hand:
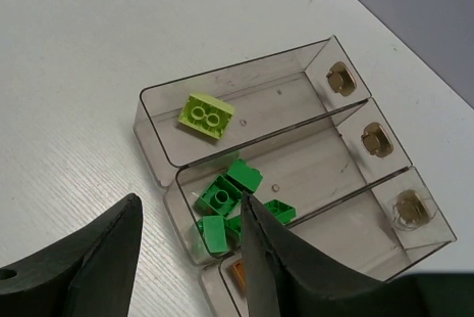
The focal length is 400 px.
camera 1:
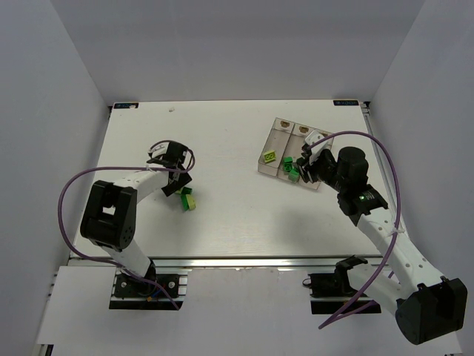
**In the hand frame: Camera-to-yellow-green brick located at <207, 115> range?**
~39.3 centimeters

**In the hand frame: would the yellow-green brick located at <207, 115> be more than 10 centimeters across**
no

